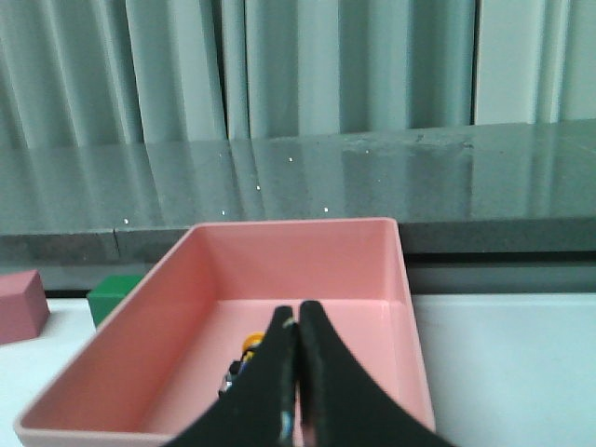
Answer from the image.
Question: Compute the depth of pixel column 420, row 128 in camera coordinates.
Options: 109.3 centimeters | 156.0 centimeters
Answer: 109.3 centimeters

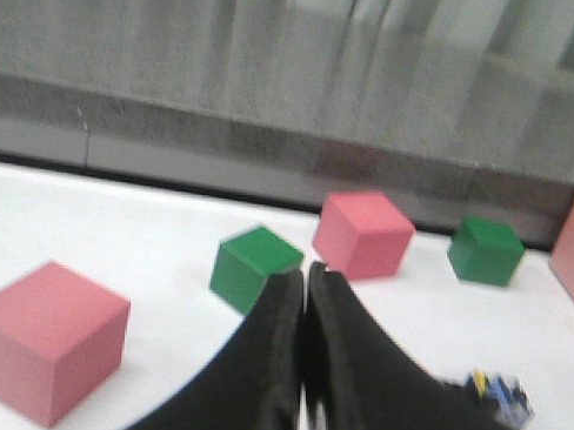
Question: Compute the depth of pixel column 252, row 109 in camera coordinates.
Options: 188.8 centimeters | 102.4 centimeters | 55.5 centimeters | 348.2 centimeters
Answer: 55.5 centimeters

